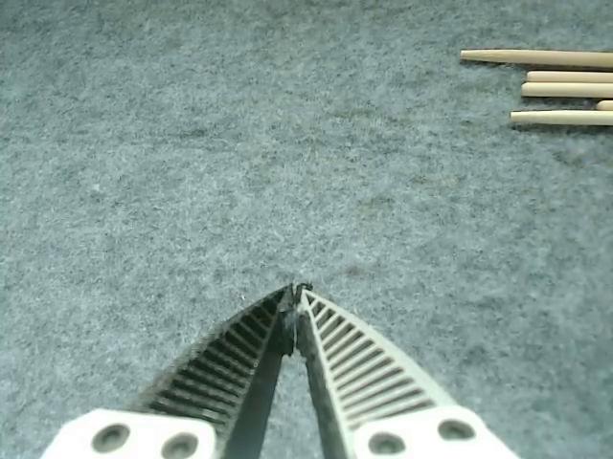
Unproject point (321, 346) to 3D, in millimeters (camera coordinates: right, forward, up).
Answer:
(4, 102, -28)

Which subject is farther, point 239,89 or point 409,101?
point 239,89

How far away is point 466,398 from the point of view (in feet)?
0.478

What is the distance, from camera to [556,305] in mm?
151

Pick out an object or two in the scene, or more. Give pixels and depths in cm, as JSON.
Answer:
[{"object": "loose chopsticks", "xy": [566, 89], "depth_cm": 17.8}]

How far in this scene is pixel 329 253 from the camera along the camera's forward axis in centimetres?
17.5

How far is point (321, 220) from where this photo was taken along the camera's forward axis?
182mm

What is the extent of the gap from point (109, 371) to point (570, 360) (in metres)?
0.170

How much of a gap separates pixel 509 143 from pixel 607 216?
0.045 meters

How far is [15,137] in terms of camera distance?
24.0 cm

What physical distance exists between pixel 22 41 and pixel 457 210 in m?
0.284

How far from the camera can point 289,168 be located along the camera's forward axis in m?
0.196

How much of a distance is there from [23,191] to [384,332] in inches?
7.63

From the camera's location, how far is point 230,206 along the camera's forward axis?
0.640 ft

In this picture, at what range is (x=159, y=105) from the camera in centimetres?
22.8

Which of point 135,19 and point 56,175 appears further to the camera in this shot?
point 135,19

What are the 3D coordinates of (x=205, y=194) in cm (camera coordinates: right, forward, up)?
(-4.7, 20.0, 1.6)

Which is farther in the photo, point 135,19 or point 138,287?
point 135,19
